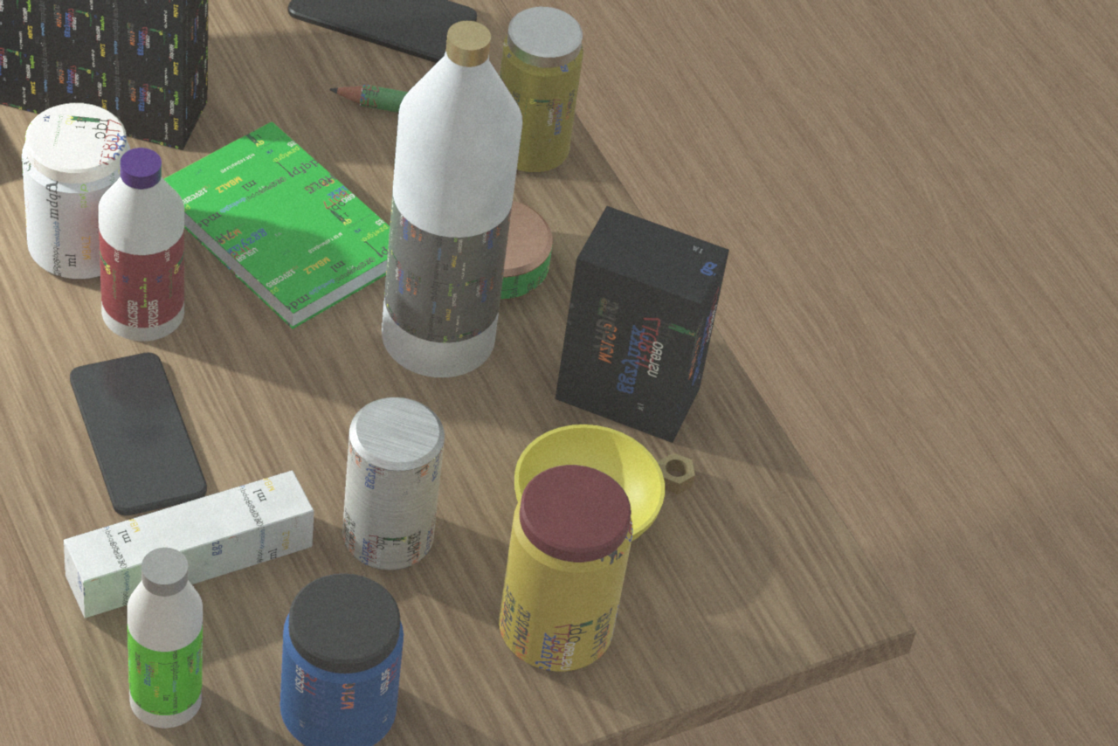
What is the distance between the camera and the phone at 137,433? 2.06 m, roughly.
How much distance lies between the phone at 137,433 and the jar at 565,568, point to point? I'd say 0.38 m.
The spot at 309,177 and the bottle at 451,210: distance? Just about 0.27 m.
